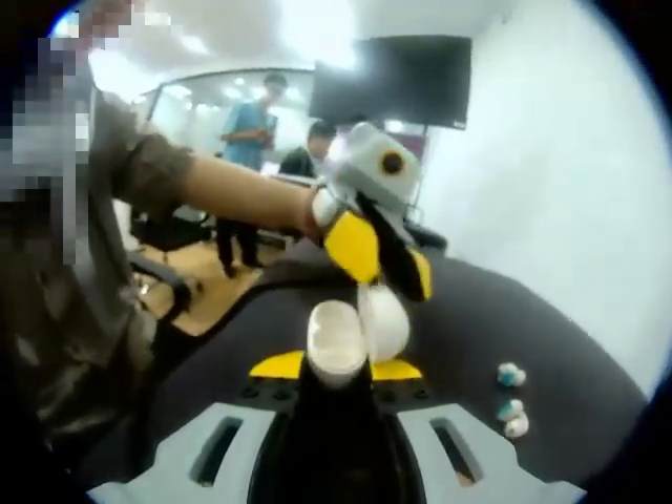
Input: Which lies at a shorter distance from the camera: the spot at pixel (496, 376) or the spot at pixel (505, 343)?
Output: The spot at pixel (496, 376).
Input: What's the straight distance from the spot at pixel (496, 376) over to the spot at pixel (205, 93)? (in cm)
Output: 387 cm.
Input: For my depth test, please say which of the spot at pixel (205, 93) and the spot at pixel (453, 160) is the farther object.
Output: The spot at pixel (205, 93).
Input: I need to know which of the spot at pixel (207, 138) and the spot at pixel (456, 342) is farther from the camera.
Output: The spot at pixel (207, 138).
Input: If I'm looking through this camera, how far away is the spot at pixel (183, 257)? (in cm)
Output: 174 cm.
